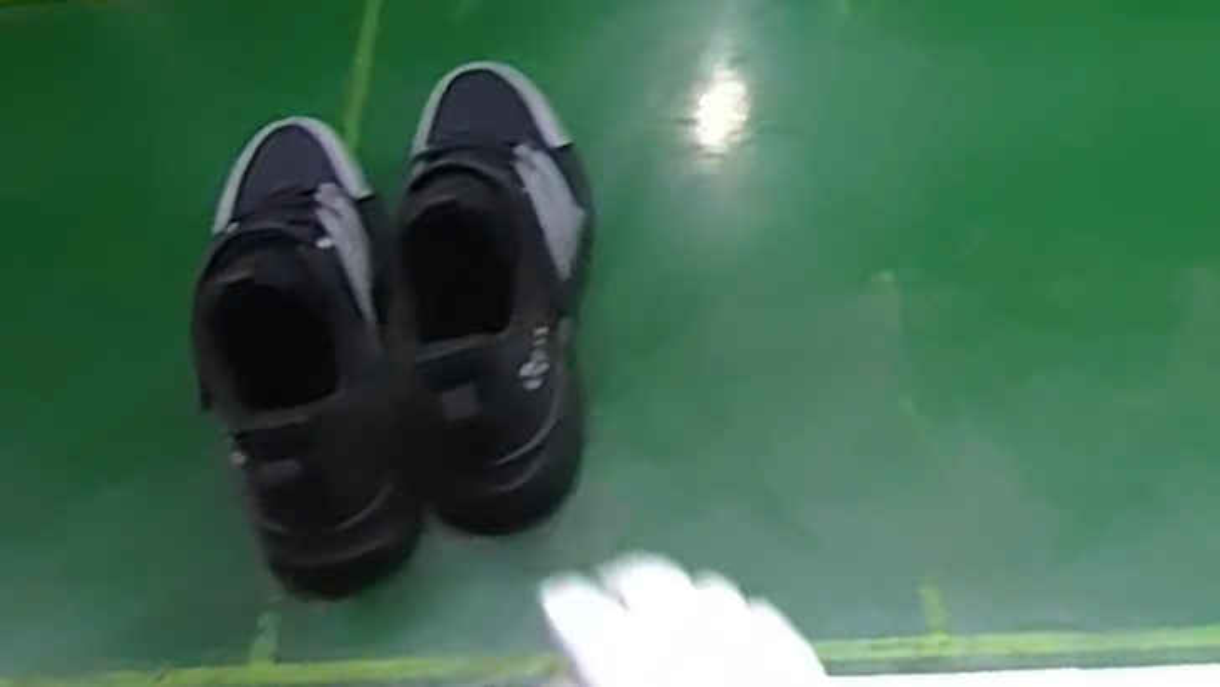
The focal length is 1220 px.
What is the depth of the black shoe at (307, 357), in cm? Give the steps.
Opposite edges: (266, 125), (331, 597)
Physical size parallel to the image plane ≈ 24.7 cm
Apparent size = sqrt((331 - 266)^2 + (597 - 125)^2) = 476 px
Distance = focal length * physical size / apparent size = 1220 * 24.7 / 476 = 63.3 cm
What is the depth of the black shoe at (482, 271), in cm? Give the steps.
Opposite edges: (500, 62), (485, 533)
Physical size parallel to the image plane ≈ 24.9 cm
Apparent size = sqrt((500 - 485)^2 + (533 - 62)^2) = 471 px
Distance = focal length * physical size / apparent size = 1220 * 24.9 / 471 = 64.5 cm
